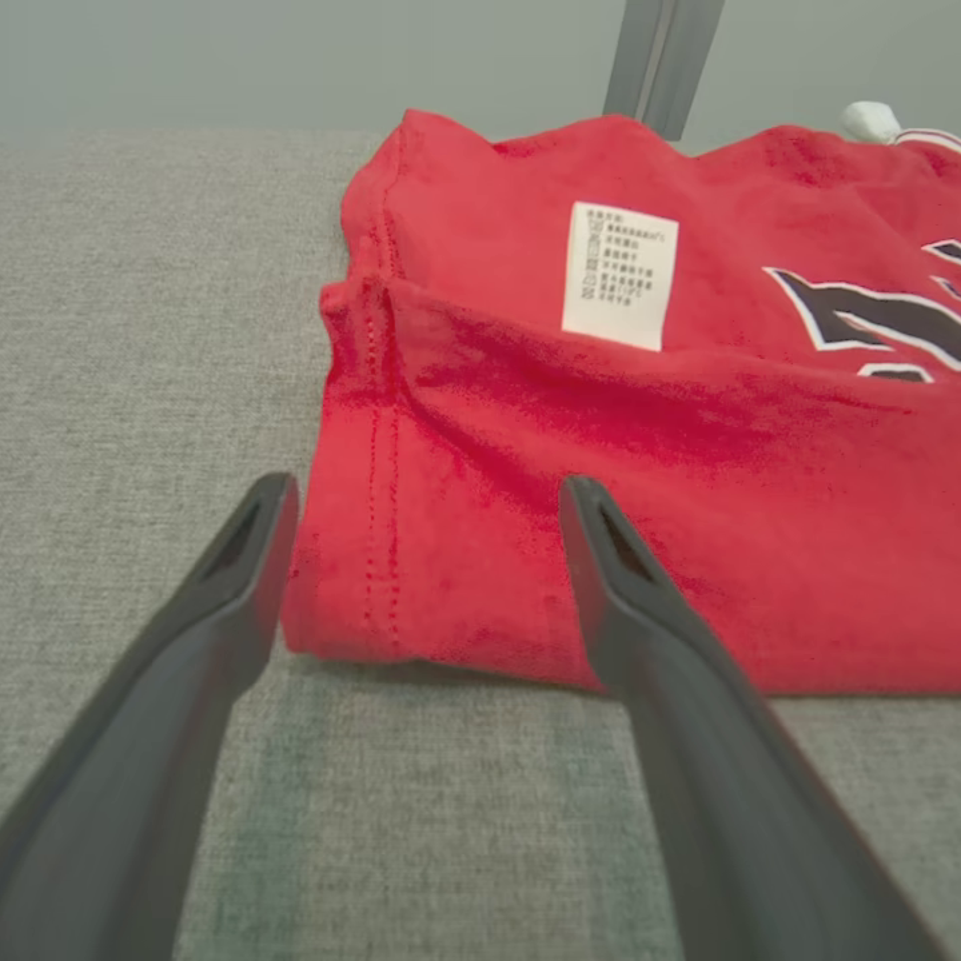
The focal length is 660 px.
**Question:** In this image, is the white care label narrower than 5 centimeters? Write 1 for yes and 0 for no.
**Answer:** 1

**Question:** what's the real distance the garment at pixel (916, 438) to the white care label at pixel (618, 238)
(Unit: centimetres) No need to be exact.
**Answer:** I get 9 centimeters.

